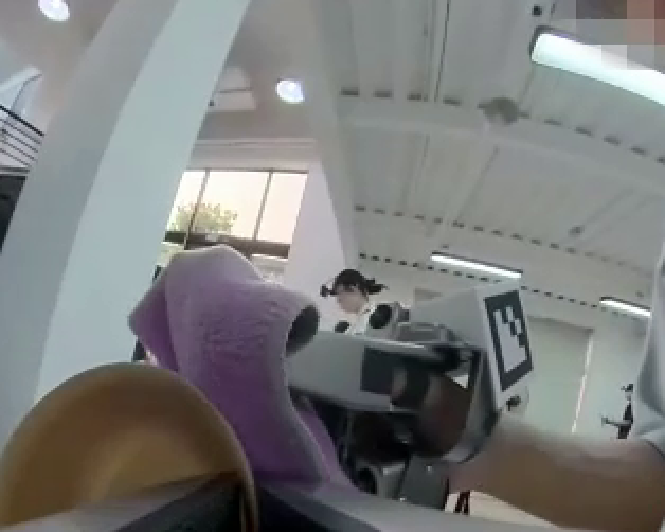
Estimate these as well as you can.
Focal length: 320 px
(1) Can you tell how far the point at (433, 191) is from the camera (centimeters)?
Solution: Looks like 329.0 centimeters.
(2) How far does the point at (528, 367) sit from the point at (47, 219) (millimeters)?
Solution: I'd say 624 millimeters.
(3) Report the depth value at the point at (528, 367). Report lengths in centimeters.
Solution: It's roughly 18.9 centimeters from the lens.
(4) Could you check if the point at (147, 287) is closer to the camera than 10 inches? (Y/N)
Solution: N
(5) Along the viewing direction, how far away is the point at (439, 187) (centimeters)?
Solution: 318.3 centimeters, roughly.
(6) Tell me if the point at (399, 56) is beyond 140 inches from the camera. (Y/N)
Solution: N
